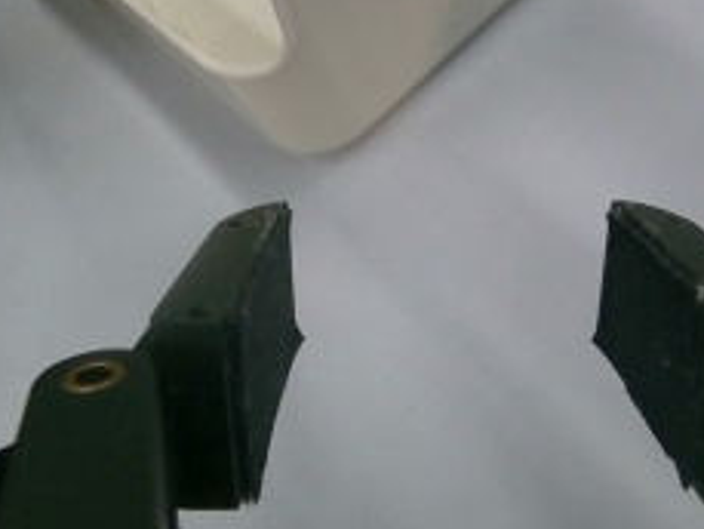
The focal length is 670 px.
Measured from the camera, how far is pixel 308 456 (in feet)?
0.572

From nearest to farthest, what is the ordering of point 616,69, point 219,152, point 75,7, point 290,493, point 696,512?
1. point 696,512
2. point 290,493
3. point 616,69
4. point 219,152
5. point 75,7

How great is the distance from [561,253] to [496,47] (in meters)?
0.081

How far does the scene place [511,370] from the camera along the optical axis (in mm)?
167

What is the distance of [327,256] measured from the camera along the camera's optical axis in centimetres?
20.1

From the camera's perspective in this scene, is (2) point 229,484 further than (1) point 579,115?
No

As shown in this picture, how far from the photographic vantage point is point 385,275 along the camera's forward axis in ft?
0.628

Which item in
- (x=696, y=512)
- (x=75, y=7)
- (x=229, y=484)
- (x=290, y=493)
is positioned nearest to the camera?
(x=229, y=484)

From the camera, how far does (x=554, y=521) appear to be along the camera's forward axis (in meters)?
0.149

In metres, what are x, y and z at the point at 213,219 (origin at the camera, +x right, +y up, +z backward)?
(-0.044, 0.015, -0.222)

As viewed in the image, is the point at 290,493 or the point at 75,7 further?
the point at 75,7

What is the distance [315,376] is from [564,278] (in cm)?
7.2

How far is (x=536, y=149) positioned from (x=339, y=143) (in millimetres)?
60

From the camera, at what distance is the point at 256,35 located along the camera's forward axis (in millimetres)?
257

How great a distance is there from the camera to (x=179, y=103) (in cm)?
25.3

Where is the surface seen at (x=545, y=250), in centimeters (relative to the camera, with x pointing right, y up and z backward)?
(5.3, 0.4, -17.9)

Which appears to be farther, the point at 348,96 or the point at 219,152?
the point at 219,152

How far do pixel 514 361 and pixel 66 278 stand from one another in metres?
0.150

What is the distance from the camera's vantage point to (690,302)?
0.074 meters

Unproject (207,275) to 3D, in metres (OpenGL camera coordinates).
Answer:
(-0.017, -0.001, -0.082)

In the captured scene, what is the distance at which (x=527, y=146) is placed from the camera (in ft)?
0.645

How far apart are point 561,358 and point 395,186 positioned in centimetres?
7.3

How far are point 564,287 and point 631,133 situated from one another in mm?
53
